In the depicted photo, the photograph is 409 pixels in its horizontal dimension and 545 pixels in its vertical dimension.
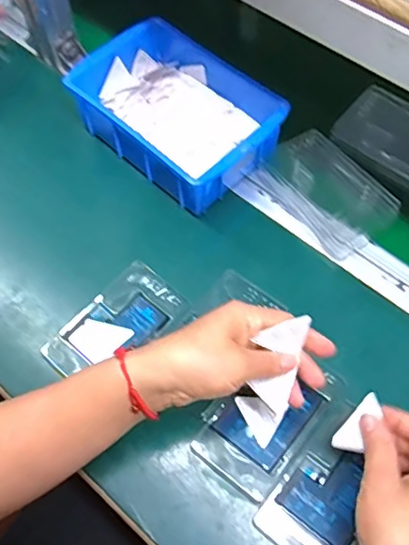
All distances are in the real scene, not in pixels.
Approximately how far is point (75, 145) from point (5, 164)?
0.082 m

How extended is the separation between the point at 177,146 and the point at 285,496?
13.90 inches

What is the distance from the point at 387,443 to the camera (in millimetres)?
366

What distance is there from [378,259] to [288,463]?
21.9 centimetres

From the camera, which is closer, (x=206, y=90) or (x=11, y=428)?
(x=11, y=428)

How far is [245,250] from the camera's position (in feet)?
1.786

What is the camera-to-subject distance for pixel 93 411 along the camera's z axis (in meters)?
0.377

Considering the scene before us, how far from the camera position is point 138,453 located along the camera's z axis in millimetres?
442

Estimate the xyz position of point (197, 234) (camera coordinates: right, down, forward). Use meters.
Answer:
(-0.008, -0.038, 0.547)

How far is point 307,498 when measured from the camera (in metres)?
0.414

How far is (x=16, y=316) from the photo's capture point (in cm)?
50.4

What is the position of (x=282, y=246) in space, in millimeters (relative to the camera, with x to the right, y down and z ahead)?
(78, -26, 546)

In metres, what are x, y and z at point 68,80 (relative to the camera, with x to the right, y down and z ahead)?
(-0.138, -0.194, 0.554)

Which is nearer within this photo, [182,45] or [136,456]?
[136,456]

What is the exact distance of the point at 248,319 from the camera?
15.25 inches

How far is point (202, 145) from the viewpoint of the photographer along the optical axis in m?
0.568

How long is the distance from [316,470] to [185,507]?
0.361ft

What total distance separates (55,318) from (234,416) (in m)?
0.192

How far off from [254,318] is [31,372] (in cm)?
22.3

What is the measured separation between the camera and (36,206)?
56.7cm

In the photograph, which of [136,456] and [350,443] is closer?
[350,443]

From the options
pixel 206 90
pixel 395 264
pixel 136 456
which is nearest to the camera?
pixel 136 456

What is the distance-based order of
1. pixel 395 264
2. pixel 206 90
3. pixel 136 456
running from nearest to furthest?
1. pixel 136 456
2. pixel 395 264
3. pixel 206 90
